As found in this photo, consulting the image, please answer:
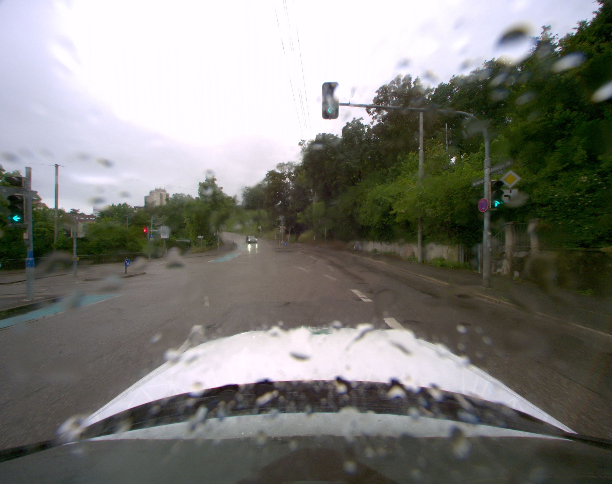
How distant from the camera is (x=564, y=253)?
21.5 ft

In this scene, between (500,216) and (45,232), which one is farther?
(45,232)

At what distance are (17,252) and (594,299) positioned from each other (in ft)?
120

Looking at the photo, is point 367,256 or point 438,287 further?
point 367,256

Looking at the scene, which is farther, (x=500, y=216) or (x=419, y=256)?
(x=419, y=256)

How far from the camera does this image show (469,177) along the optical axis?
996cm

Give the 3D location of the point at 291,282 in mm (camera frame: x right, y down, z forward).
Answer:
(-717, 1571, 8720)

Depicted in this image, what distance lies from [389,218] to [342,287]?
1253 cm

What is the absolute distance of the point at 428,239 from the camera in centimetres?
1356

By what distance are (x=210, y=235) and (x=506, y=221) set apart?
1373 inches

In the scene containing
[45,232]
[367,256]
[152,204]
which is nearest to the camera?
[367,256]

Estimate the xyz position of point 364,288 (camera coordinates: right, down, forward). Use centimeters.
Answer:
(181, 157, 761)

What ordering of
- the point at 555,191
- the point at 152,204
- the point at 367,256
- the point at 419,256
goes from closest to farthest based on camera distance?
the point at 555,191
the point at 419,256
the point at 367,256
the point at 152,204

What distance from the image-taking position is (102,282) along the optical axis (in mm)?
11337

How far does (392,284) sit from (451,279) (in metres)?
1.95

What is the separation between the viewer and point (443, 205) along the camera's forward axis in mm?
11240

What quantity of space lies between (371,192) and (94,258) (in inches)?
1041

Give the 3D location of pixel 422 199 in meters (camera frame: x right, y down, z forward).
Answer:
(6.32, -2.28, 12.88)

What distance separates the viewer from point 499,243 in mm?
10297

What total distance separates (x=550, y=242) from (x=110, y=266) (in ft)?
89.8

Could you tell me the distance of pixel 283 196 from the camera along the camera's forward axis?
52096 mm

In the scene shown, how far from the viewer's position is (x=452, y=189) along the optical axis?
10.6m

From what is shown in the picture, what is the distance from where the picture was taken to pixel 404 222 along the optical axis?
53.4 feet
